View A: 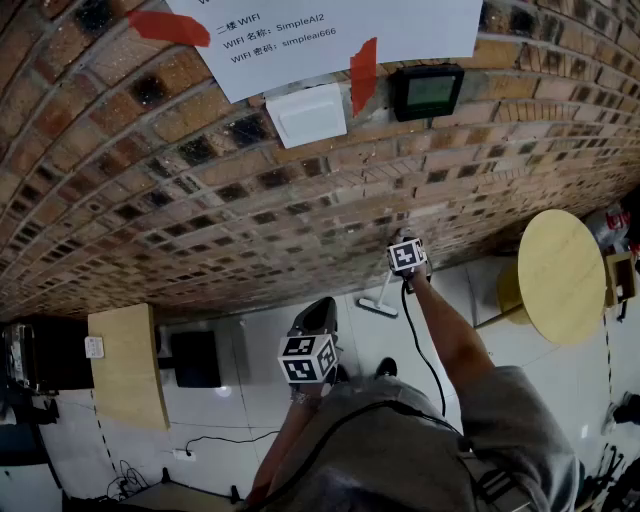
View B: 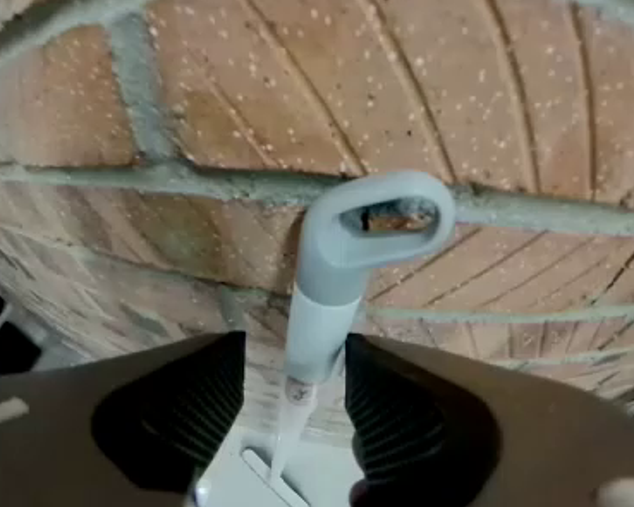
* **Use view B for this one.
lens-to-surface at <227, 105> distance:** 0.055 m
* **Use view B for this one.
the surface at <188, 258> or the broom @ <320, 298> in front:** the broom @ <320, 298>
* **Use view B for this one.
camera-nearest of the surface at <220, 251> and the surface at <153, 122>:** the surface at <153, 122>
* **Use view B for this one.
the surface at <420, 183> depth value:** 0.067 m
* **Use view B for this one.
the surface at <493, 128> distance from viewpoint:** 0.049 m
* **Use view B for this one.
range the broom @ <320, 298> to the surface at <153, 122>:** 0.074 m
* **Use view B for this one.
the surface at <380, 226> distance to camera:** 0.080 m
